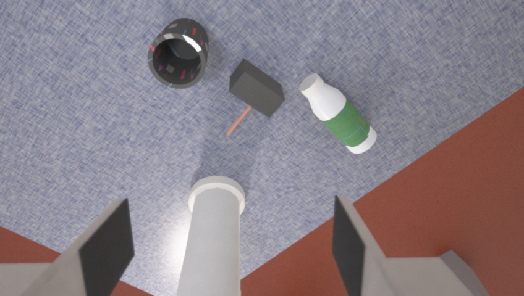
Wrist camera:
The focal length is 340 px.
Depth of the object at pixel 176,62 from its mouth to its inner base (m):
0.073
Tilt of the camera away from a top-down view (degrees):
34
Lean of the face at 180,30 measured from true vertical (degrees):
0
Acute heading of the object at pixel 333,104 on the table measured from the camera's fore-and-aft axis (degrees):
38
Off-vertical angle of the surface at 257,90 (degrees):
90
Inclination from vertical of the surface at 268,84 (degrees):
1
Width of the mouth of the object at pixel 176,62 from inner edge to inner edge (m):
0.049
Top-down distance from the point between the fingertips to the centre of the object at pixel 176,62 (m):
0.068
